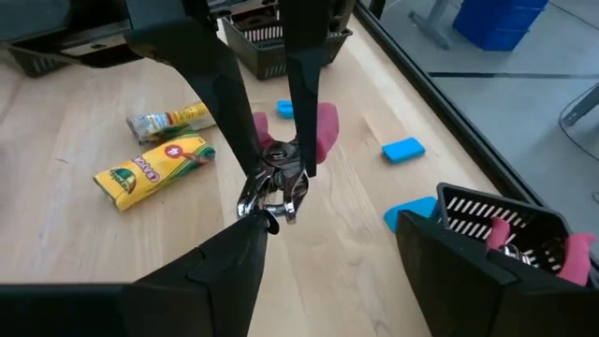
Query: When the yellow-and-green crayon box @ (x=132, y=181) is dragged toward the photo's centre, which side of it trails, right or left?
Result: left
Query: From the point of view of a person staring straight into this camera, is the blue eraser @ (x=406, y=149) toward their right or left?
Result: left
